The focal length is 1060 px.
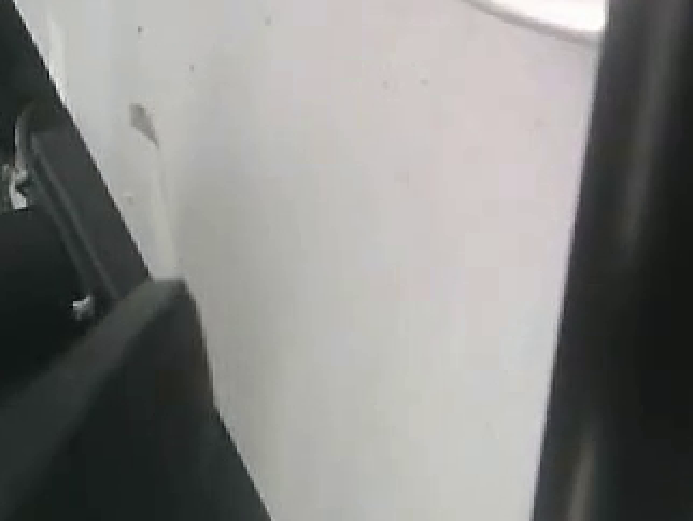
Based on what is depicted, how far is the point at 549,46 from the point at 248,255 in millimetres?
144

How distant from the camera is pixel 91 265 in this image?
391mm

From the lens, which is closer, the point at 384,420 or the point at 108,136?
the point at 384,420

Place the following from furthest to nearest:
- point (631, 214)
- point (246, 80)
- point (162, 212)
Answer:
point (162, 212) > point (246, 80) > point (631, 214)

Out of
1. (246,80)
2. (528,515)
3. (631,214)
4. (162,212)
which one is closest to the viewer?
(631,214)

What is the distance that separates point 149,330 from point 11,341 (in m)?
0.30

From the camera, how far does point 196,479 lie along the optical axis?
12.3cm

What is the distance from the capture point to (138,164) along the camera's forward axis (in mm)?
360

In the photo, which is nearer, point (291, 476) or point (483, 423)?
point (483, 423)

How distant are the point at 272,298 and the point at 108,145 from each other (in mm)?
132

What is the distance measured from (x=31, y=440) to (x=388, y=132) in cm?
13.0

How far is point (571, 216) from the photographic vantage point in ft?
0.55

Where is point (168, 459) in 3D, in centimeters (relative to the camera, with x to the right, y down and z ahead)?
(-1.8, 2.0, 11.5)

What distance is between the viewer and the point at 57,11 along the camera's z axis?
41.2cm

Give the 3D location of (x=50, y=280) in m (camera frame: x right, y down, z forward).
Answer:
(-0.105, 0.006, 0.403)

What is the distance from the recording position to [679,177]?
85mm

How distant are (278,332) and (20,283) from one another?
0.499ft

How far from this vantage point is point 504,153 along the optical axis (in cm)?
17.9

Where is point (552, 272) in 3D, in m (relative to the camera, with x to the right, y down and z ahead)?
(0.034, 0.002, 0.175)

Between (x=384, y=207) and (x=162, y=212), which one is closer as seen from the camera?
(x=384, y=207)

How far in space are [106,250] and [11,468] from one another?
30.2 cm

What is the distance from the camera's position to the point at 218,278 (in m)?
0.31

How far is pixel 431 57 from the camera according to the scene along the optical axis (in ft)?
0.63
